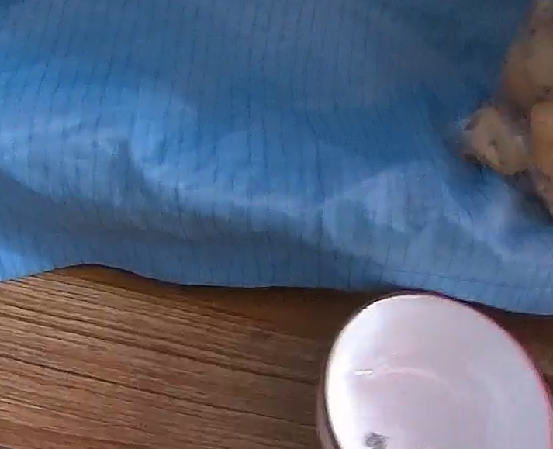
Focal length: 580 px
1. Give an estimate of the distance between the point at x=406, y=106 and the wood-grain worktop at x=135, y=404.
approximately 15.4 centimetres
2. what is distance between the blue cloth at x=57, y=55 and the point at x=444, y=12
approximately 14.5 centimetres
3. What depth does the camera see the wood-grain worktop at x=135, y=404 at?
approximately 19.5 centimetres
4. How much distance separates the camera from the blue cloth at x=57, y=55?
approximately 19.5 centimetres
